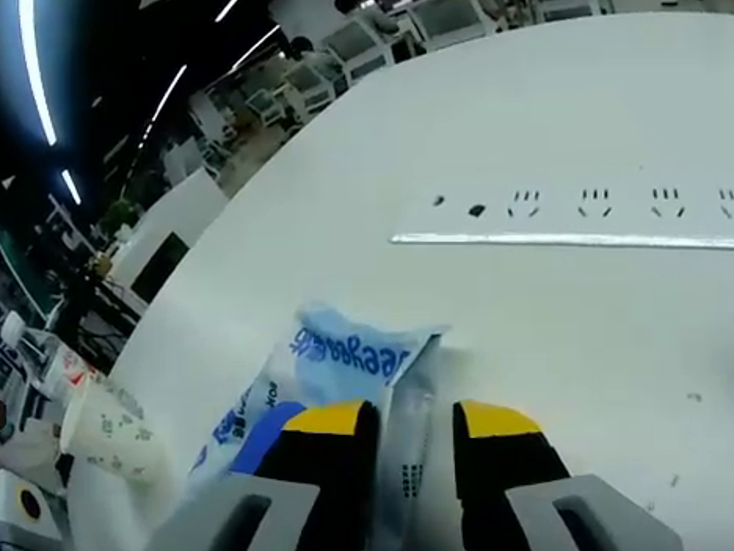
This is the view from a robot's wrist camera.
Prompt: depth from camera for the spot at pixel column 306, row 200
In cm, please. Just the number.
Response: 36.5

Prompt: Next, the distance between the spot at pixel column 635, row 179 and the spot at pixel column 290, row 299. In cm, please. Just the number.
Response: 25.1

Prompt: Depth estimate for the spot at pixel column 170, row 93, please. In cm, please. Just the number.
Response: 398.7

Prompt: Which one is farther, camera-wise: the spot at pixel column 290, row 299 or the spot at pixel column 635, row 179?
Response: spot at pixel column 290, row 299

